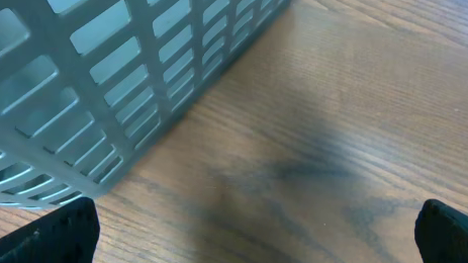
**How far laterally do the gripper fingers have to travel to be aligned with the grey basket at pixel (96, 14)?**
Roughly 6.0cm to the left.

**What distance along the pointing axis separates the jaws from the grey basket?**
About 5.5cm.

**Quick one: in the hand's frame, is the grey basket up or down from the tool line, and how far?**
Target offset 4.7cm up.

